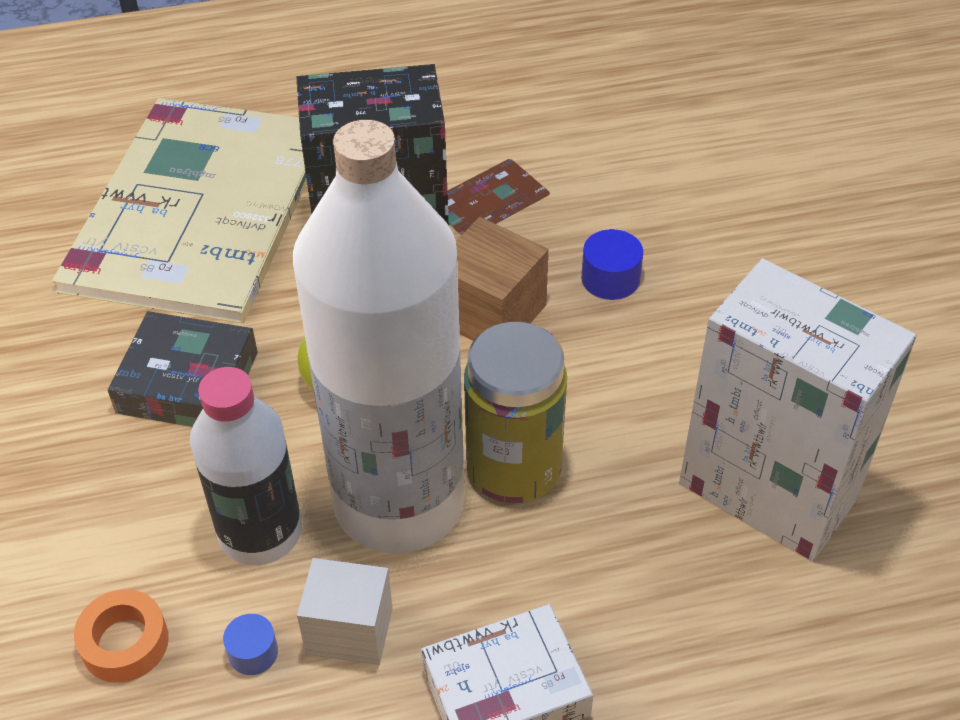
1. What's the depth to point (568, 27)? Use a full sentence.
From the lens, point (568, 27) is about 123.3 centimeters away.
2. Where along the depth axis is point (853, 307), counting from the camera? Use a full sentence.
The distance from the camera to point (853, 307) is 78.3 centimeters.
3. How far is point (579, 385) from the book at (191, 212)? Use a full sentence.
The 3D distance between point (579, 385) and the book at (191, 212) comes to 34.1 centimeters.
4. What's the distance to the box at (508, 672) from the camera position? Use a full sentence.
From the lens, the box at (508, 672) is about 78.9 centimeters away.
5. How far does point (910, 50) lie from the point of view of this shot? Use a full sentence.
Point (910, 50) sits 120.6 centimeters from the camera.
